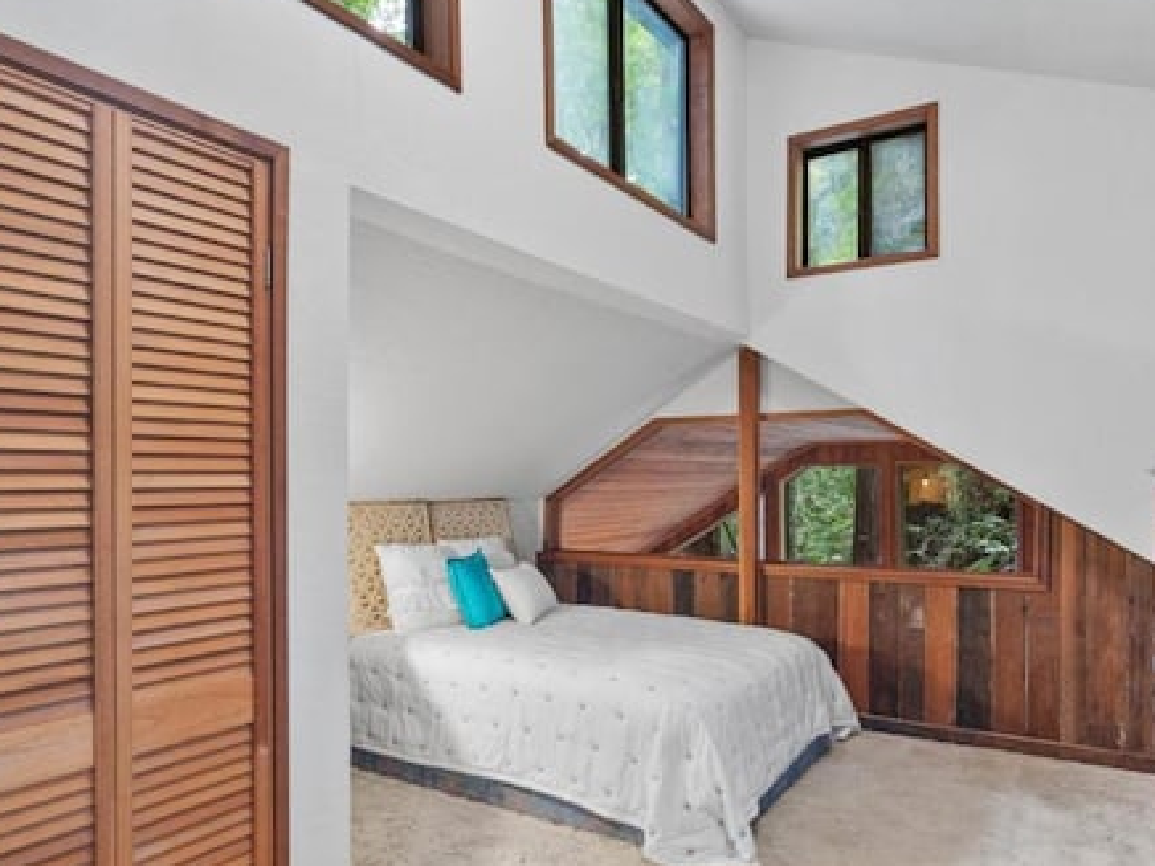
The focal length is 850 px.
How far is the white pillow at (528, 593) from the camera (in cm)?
418.0
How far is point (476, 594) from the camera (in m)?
4.047
